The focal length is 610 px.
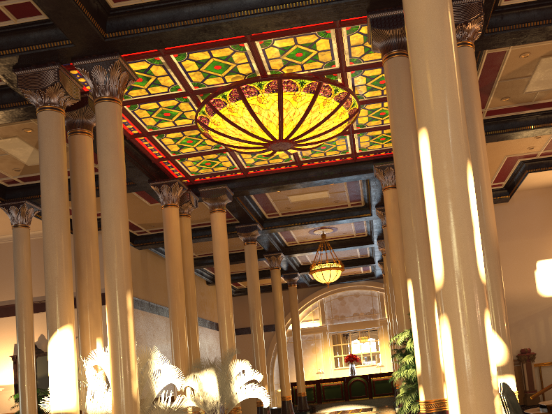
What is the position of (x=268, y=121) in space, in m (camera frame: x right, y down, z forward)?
(-0.13, -1.40, 10.71)

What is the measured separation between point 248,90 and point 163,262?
1202 cm

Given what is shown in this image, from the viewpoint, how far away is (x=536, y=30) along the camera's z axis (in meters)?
8.95

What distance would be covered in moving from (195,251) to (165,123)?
10292mm

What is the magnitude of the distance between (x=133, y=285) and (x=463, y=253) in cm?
1540

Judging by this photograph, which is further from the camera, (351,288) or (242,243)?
(351,288)

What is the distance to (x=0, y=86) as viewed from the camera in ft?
32.6

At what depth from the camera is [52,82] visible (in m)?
8.84

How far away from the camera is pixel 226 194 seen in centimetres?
1407

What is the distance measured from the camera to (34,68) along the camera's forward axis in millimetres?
8899

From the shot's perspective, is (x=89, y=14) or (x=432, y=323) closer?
(x=432, y=323)

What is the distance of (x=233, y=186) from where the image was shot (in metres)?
14.6

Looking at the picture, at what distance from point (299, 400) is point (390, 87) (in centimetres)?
1813

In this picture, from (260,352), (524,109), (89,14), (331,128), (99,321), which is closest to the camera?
(89,14)

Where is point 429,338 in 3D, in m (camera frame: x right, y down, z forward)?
(1.89, 1.58, 7.15)

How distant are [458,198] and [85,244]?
6502 millimetres

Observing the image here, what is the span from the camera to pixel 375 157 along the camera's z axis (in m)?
14.0

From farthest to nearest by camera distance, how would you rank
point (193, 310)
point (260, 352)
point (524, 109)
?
point (260, 352) > point (193, 310) > point (524, 109)

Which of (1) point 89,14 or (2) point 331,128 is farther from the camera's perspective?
(2) point 331,128

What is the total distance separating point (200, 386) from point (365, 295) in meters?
17.7

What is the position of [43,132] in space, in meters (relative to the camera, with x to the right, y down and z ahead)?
(-3.14, -0.96, 8.81)

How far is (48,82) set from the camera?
29.0 feet

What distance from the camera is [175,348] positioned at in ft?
41.2
